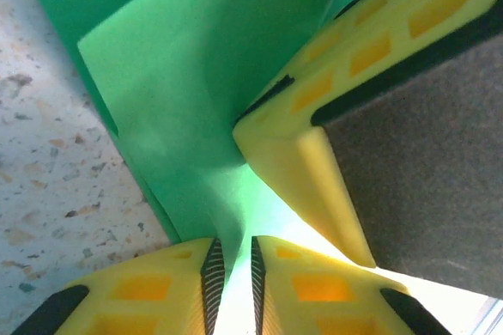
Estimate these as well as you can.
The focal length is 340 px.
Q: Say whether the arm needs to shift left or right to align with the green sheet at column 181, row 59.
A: Left
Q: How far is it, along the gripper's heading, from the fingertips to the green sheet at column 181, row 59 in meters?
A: Approximately 0.006 meters
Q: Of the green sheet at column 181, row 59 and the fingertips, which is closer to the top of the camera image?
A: The green sheet at column 181, row 59
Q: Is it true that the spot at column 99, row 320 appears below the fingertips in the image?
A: Yes
